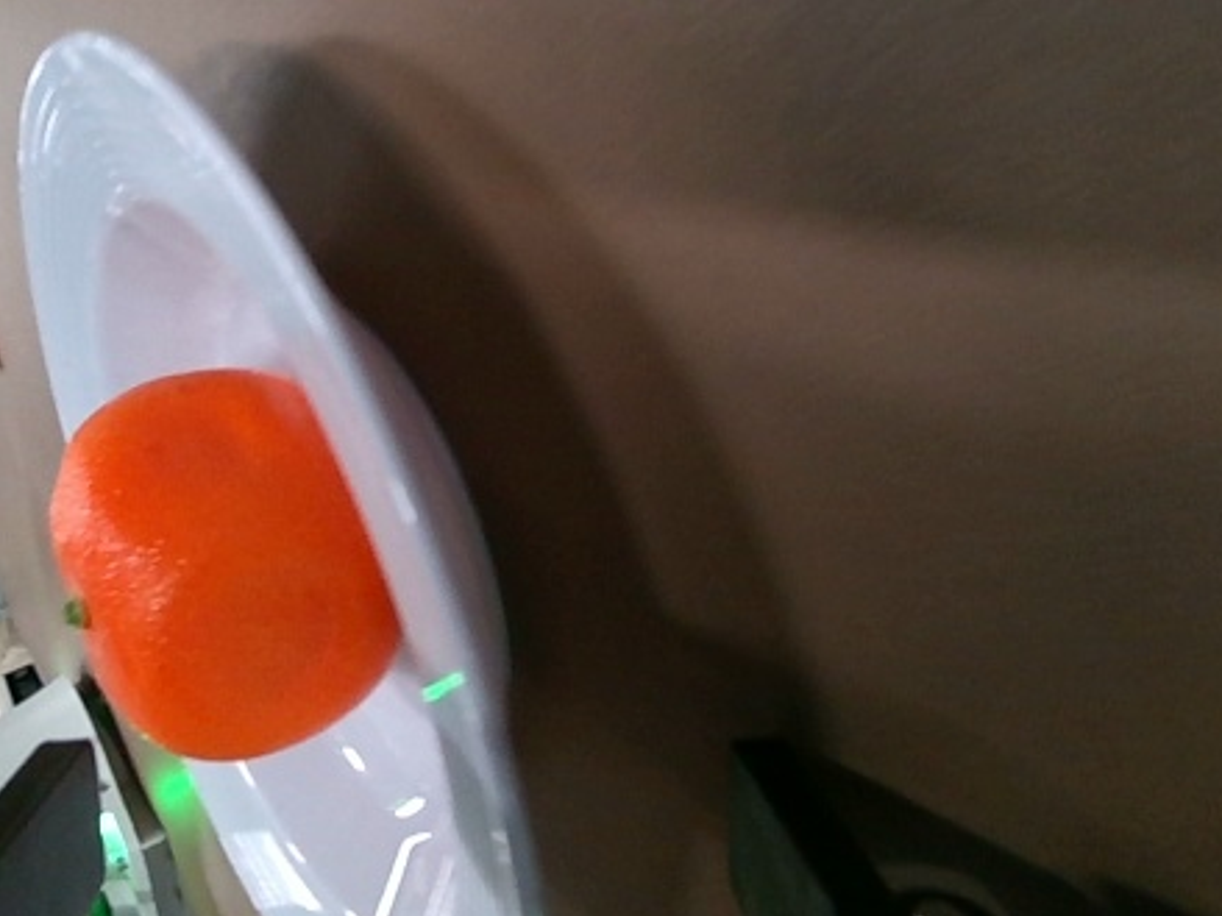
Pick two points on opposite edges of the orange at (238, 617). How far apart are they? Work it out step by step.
Actual span ≈ 7.3 cm
Edges: (148, 382), (289, 748)
Span in pixels = √((289 - 148)² + (748 - 382)²) = 392 px
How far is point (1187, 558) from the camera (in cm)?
8.7
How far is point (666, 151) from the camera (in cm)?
12.4
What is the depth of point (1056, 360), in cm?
9.2
